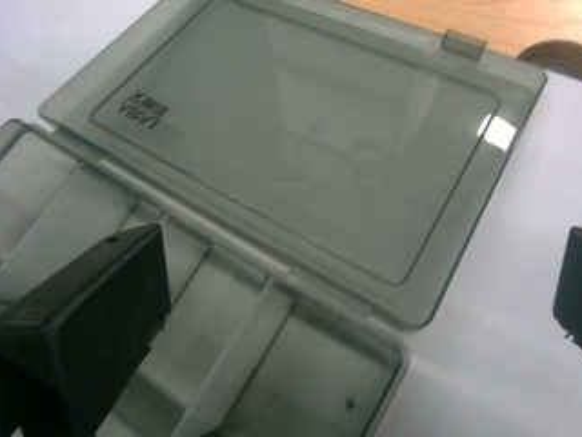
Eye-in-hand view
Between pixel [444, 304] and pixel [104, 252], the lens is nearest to pixel [104, 252].
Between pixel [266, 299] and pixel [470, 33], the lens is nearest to pixel [266, 299].
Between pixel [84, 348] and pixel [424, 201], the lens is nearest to pixel [84, 348].
